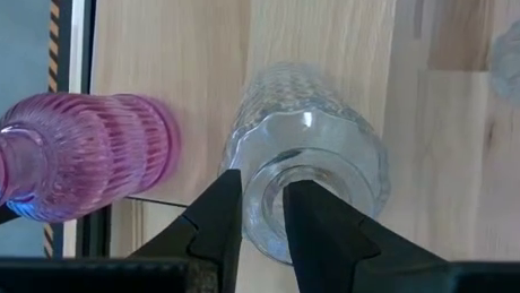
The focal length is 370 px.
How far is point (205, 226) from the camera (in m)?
0.070
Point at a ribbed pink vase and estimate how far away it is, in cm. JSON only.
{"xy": [77, 149], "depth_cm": 15.6}
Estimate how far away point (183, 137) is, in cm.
24.3
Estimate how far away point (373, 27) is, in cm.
21.7
